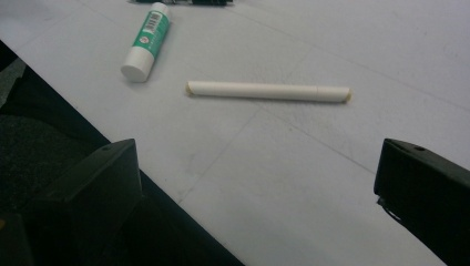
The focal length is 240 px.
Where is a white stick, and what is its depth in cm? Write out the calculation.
Location: (331, 94)
Endpoints: (186, 88), (350, 95)
Span in the image = sqrt((350 - 186)^2 + (95 - 88)^2) = 164 px
Actual span: about 14.5 cm
Depth = focal length * actual span / span in the image = 240 * 14.5 / 164 = 21.2 cm
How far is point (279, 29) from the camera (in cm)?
26.2
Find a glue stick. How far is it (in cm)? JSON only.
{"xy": [135, 68], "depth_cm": 23.1}
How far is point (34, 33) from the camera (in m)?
0.314
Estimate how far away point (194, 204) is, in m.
0.185
